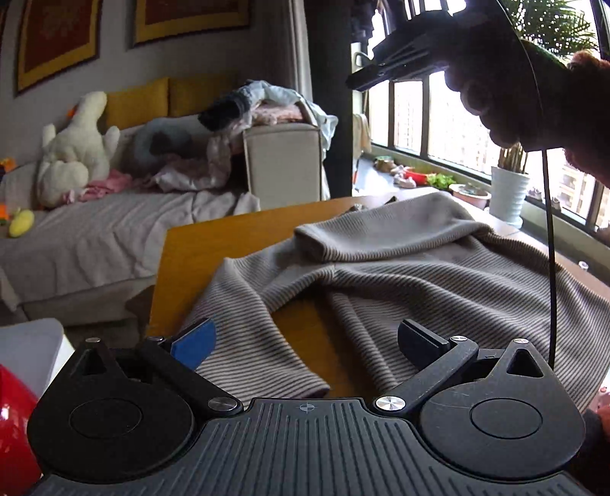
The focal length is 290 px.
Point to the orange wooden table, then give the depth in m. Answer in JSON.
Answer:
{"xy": [214, 243], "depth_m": 0.404}

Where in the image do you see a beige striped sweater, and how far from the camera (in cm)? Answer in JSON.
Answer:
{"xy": [438, 274], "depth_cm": 27.7}

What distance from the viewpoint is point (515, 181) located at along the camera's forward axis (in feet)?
4.712

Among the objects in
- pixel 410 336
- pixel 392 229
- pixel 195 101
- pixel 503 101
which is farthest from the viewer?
pixel 195 101

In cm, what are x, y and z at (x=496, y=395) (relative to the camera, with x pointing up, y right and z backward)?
(-3.7, 5.0, -5.5)

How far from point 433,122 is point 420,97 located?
0.362 meters

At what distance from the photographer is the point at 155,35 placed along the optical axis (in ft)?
3.519

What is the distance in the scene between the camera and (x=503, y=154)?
1.513 m

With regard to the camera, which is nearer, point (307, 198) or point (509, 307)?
point (509, 307)

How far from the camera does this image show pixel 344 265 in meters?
0.296

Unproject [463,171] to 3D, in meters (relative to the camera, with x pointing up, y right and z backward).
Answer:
(0.738, 1.465, -2.281)

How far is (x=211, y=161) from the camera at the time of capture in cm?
85.3

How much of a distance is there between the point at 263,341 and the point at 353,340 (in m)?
0.073

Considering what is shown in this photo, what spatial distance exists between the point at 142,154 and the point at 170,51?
0.675 meters

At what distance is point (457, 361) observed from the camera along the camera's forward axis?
7.7 cm

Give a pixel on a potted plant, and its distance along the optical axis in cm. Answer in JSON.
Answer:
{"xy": [509, 194], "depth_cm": 150.2}

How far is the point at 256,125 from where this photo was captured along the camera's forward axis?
82.0cm

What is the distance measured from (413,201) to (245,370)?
1.145ft

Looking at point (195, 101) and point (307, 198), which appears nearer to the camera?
point (307, 198)

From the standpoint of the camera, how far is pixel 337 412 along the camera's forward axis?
5.8 centimetres
